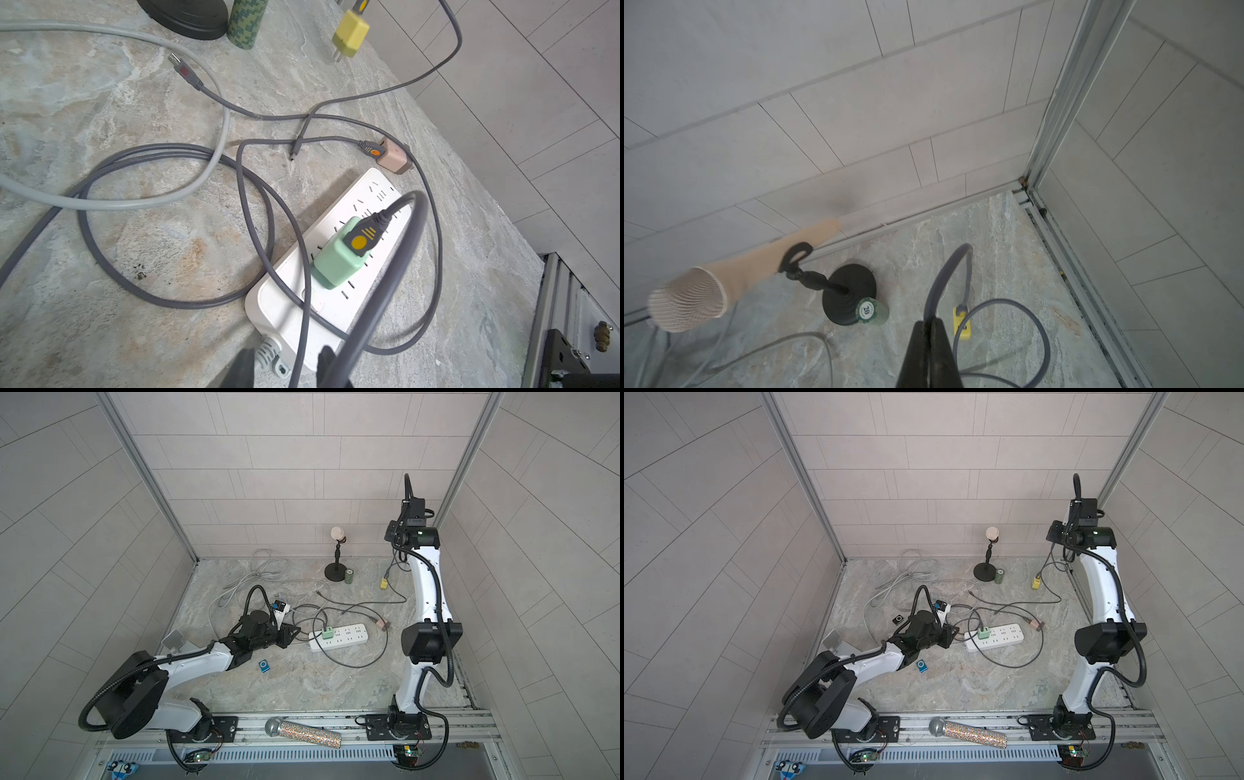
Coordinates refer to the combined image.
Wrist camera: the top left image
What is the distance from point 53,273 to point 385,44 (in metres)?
0.700

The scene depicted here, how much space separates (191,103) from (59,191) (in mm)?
139

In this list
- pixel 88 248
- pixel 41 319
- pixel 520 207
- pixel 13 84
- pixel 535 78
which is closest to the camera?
pixel 41 319

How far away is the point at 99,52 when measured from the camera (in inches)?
9.22

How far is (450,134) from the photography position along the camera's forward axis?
0.611 metres

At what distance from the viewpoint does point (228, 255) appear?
0.205 meters

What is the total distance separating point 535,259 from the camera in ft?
1.650

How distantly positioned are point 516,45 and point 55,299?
0.706 m

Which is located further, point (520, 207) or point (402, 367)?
point (520, 207)

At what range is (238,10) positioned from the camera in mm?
321

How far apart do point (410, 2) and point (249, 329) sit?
0.666 meters

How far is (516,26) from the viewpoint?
508 millimetres

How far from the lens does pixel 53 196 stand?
0.514ft

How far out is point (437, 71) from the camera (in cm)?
59.3

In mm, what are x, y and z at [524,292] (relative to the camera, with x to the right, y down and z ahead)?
(333, 146, 427)

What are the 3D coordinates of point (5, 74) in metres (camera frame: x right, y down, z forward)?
(-0.235, -0.087, 0.181)

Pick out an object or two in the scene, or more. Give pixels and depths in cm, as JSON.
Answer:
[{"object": "green charger", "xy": [335, 259], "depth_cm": 18.2}, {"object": "power strip", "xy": [275, 307], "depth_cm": 17.5}]

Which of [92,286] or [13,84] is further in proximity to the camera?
[13,84]
